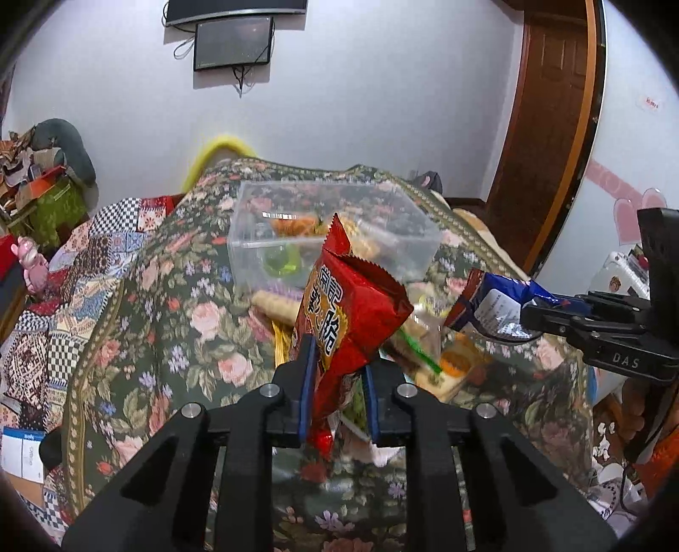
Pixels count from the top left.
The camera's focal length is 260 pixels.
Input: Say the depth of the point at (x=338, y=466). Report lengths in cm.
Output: It's about 15.5 centimeters away.
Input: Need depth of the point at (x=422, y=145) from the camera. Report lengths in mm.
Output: Estimated at 1619 millimeters.
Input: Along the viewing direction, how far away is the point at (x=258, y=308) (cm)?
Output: 25.2 centimeters from the camera.
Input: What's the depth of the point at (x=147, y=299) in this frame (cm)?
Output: Depth: 30.0 centimeters.
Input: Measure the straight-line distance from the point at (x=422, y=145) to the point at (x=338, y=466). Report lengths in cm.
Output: approx 189.3 centimeters
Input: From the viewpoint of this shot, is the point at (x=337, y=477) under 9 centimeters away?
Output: No
